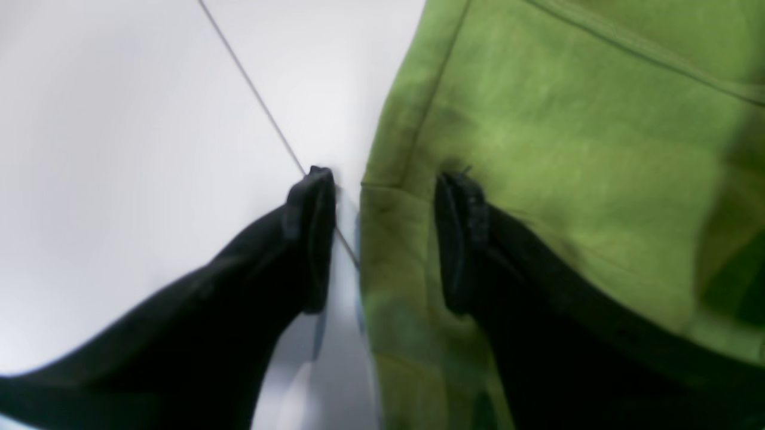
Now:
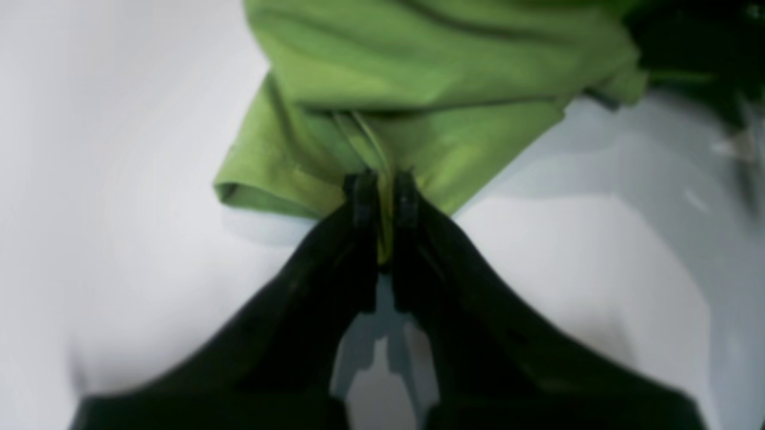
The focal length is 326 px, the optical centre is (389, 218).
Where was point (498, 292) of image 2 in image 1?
on the gripper
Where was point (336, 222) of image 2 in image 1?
on the gripper
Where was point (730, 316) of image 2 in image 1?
out of view
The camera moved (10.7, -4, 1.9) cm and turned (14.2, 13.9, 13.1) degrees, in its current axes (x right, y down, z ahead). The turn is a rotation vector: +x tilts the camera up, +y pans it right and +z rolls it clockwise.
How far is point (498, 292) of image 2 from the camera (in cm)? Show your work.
Same point in image 1: it moves with the camera, so can't triangulate
Depth ~ 6.6 cm
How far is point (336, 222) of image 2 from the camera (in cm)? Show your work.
Same point in image 1: it moves with the camera, so can't triangulate
Depth ~ 9.1 cm
